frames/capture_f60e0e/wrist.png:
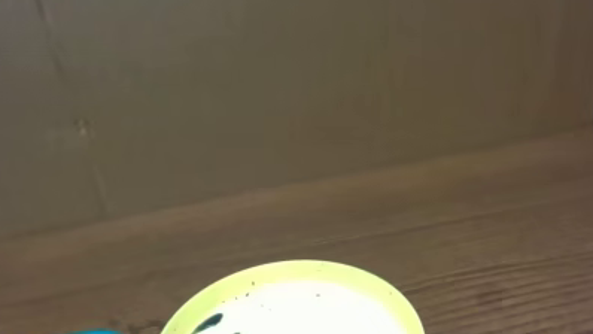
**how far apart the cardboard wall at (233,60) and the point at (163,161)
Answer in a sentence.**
The actual distance between the cardboard wall at (233,60) and the point at (163,161) is close to 15 cm.

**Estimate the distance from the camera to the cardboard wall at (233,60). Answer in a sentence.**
In this image, the depth of the cardboard wall at (233,60) is roughly 57 cm.

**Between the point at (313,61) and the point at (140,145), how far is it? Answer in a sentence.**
The vector from the point at (140,145) to the point at (313,61) has a length of 23 cm.

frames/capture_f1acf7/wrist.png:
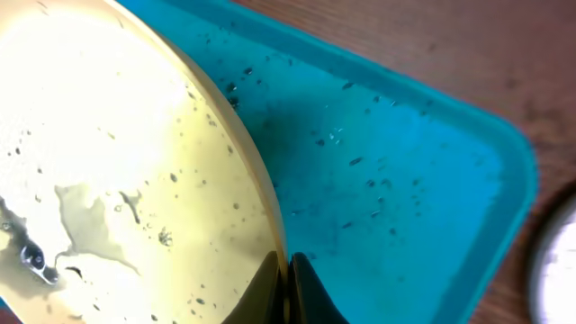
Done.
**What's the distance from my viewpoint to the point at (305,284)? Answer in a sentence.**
The range from the camera to the point at (305,284) is 7 cm.

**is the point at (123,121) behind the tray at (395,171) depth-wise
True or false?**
false

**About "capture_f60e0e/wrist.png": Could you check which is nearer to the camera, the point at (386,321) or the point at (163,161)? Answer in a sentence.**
Of the point at (386,321) and the point at (163,161), the shallower in depth is the point at (386,321).

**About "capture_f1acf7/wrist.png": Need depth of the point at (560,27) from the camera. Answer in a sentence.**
The camera's distance to the point at (560,27) comes out to 21 cm.

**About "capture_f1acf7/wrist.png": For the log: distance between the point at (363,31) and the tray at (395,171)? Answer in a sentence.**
The direct distance between the point at (363,31) and the tray at (395,171) works out to 11 cm.

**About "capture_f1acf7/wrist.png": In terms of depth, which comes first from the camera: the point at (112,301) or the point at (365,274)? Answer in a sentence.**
The point at (112,301) and the point at (365,274) differ in depth, and the closer of them is the point at (112,301).

